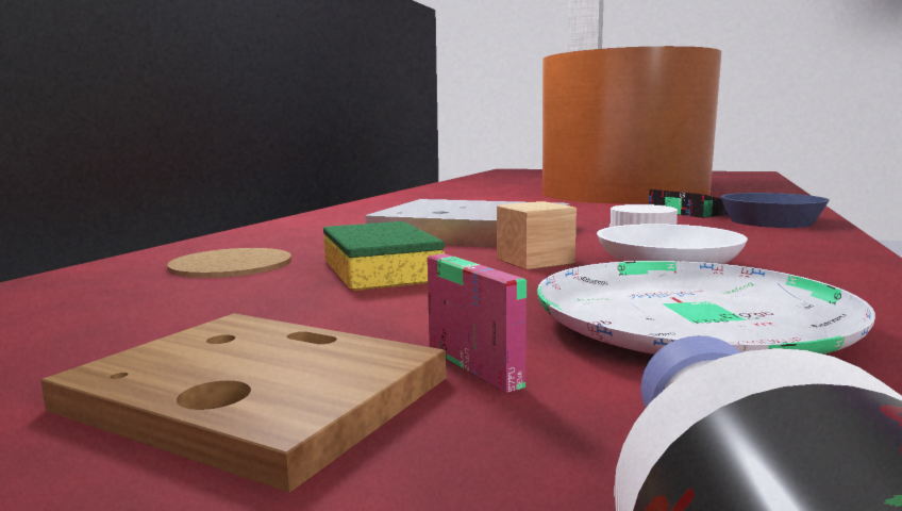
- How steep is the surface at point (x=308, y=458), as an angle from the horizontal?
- approx. 90°
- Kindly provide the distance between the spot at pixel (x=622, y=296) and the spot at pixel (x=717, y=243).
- approx. 5.6 inches
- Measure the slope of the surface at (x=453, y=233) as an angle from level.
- approx. 90°
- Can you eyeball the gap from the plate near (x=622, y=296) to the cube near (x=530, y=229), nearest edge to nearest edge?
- approx. 2.7 inches
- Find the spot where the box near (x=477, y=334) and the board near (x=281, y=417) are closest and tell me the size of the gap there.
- approx. 0.4 inches
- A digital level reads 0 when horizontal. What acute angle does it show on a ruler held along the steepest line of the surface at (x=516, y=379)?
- approx. 90°
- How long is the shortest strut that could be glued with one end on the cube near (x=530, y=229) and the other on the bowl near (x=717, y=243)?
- approx. 0.6 inches
